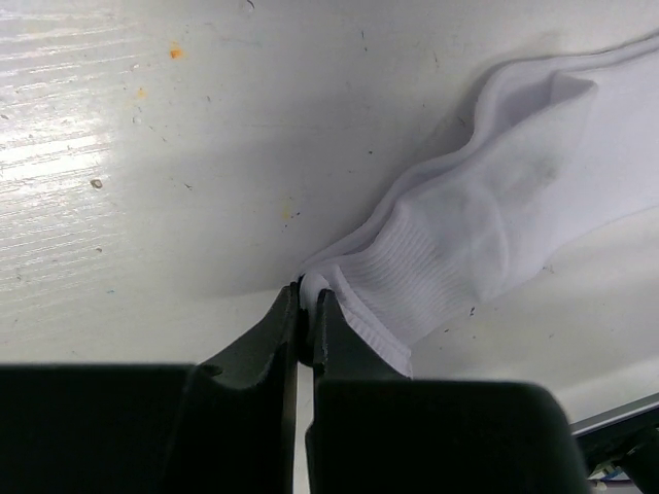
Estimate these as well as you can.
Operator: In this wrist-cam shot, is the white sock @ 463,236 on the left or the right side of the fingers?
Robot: right
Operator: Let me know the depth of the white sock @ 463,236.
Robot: around 164 millimetres
